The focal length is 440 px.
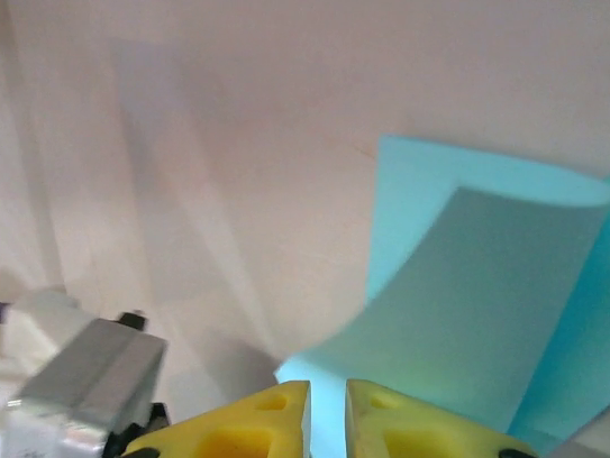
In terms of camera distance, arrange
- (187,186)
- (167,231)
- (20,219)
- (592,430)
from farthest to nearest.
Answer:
(20,219)
(167,231)
(187,186)
(592,430)

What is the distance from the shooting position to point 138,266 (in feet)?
1.022

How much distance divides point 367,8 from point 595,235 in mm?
78

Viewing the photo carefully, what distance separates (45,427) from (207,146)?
12.4 cm

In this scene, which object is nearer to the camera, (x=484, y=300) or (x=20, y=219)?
(x=484, y=300)

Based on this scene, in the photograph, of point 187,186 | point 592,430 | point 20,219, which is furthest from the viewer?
point 20,219

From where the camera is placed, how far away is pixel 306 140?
0.467 feet

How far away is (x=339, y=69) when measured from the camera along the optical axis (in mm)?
125

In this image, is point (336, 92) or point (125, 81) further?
point (125, 81)

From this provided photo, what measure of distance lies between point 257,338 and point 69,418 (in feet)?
0.283

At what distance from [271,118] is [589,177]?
10.4cm

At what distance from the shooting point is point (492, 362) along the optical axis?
95mm

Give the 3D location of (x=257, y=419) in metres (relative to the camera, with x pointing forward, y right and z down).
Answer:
(0.072, -0.008, 0.032)

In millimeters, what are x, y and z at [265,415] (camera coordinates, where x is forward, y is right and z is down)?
(74, -7, 32)

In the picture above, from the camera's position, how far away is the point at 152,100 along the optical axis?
9.43 inches

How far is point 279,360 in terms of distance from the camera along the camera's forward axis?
0.179 metres

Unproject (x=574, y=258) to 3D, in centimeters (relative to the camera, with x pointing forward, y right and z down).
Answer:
(7.9, 5.0, 0.5)

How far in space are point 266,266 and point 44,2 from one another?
375 mm

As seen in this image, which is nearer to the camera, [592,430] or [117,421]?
[592,430]

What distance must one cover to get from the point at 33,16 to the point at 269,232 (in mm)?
433

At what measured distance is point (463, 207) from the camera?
0.319ft

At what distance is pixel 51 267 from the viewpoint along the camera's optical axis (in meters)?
0.625

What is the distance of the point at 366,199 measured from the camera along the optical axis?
0.125 meters
